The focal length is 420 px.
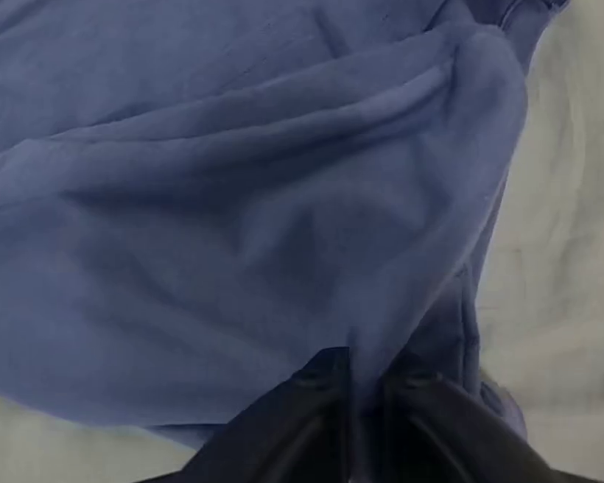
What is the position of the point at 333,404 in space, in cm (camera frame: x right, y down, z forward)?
(0.6, 3.5, 8.6)

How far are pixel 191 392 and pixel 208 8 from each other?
0.17 meters

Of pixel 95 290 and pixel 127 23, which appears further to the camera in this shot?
pixel 127 23

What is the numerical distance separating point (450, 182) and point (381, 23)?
71 mm

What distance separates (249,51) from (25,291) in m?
0.15

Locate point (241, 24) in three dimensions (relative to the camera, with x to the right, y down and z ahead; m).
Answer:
(-0.029, -0.095, 0.168)

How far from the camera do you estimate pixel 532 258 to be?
116 mm

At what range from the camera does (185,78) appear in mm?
171

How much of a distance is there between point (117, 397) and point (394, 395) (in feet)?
0.37

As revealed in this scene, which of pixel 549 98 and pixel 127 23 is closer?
pixel 549 98

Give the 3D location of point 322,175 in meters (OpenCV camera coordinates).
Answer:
(0.007, -0.022, 0.136)

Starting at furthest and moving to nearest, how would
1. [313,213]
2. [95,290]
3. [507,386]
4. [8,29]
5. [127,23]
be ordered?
1. [8,29]
2. [127,23]
3. [95,290]
4. [313,213]
5. [507,386]

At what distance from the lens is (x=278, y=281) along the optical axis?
13.6 cm

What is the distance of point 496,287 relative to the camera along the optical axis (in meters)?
0.12

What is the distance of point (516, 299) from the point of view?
11.5cm

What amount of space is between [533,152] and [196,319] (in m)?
0.13

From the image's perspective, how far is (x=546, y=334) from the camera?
11.0 cm

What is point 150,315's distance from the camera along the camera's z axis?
0.15 metres

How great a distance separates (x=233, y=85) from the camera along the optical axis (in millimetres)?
159

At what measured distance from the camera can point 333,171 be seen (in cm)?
13.5

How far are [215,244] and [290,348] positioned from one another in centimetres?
4.4

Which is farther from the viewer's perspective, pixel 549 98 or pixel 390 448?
pixel 549 98

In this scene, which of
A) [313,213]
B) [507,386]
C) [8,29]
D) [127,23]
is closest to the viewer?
[507,386]
